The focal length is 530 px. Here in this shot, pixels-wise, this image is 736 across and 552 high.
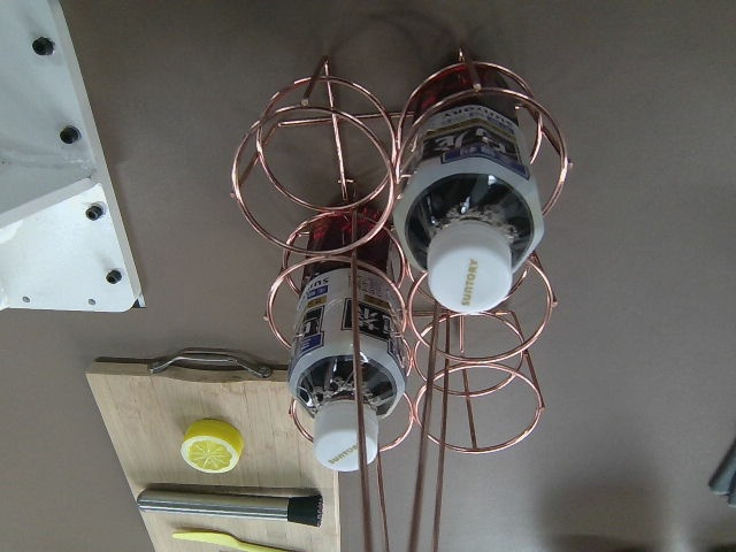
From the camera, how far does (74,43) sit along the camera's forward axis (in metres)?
0.36

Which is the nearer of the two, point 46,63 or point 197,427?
point 46,63

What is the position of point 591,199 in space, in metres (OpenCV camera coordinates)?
(0.170, -0.061, 0.407)

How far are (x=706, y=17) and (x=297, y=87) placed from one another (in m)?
0.27

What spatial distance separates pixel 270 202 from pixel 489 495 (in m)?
0.42

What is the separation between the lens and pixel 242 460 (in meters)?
0.58

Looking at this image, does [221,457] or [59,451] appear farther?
[59,451]

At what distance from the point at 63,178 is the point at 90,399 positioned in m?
0.28

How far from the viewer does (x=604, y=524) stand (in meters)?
0.63

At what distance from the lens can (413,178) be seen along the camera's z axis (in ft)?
0.85

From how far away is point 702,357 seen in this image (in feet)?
1.59

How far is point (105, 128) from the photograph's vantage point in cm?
39.8

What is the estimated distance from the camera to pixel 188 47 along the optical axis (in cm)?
36.3

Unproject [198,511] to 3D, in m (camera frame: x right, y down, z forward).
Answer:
(-0.194, 0.265, 0.610)

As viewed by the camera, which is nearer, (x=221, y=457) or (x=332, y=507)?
(x=221, y=457)

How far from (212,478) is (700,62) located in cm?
60.0

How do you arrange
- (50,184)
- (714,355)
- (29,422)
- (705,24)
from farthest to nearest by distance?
1. (29,422)
2. (714,355)
3. (50,184)
4. (705,24)

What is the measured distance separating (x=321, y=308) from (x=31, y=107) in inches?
9.90

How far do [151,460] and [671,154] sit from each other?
0.59 meters

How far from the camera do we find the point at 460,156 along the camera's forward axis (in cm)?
24.6

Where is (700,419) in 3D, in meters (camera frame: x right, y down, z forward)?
(0.329, 0.139, 0.527)

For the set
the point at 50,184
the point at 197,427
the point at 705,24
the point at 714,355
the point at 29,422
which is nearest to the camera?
the point at 705,24

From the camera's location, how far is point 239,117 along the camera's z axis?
0.39 meters
